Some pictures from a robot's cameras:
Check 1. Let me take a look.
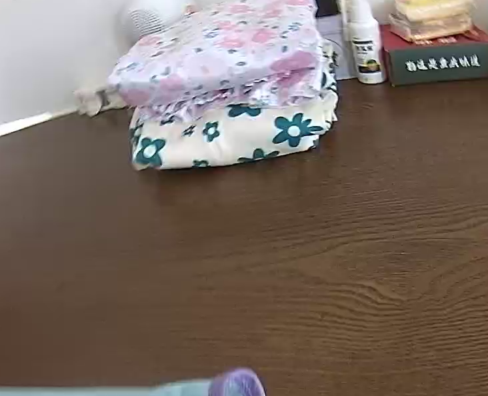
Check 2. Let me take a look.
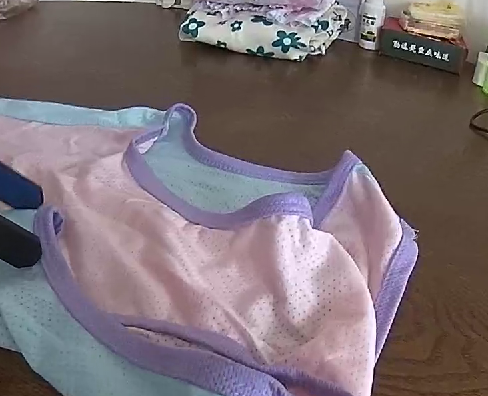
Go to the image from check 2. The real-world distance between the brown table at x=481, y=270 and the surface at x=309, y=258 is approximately 10.6 cm.
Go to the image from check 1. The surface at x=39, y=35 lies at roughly 58.8 cm from the camera.
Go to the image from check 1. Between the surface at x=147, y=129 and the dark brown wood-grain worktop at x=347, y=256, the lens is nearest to the dark brown wood-grain worktop at x=347, y=256.
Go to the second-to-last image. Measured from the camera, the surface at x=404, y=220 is 27.7 cm away.
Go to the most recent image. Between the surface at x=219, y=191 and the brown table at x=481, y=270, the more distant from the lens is the surface at x=219, y=191.
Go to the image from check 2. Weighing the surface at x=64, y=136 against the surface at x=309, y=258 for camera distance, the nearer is the surface at x=309, y=258.
